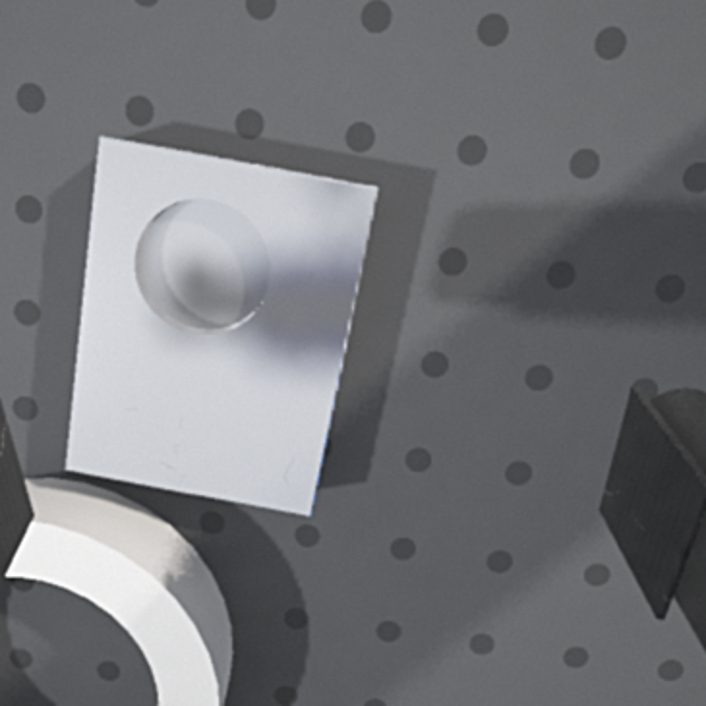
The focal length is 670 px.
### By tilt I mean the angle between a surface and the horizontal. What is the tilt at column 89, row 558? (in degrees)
0

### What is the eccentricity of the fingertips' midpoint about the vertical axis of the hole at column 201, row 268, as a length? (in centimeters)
3.5

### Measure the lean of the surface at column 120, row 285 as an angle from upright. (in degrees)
90

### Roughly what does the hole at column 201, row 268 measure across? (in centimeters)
3.3

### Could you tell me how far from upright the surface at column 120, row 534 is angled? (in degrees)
0

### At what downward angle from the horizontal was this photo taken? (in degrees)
75

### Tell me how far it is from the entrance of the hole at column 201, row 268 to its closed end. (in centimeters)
0.6

